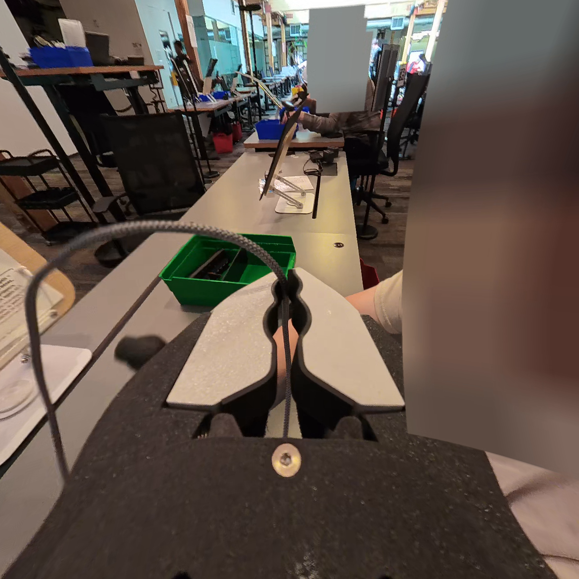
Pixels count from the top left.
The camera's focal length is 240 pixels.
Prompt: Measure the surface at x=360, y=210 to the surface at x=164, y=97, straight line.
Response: Approximately 4.58 metres

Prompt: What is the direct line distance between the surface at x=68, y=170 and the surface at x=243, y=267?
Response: Approximately 1.76 metres

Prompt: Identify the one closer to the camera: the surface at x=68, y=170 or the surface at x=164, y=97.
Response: The surface at x=68, y=170

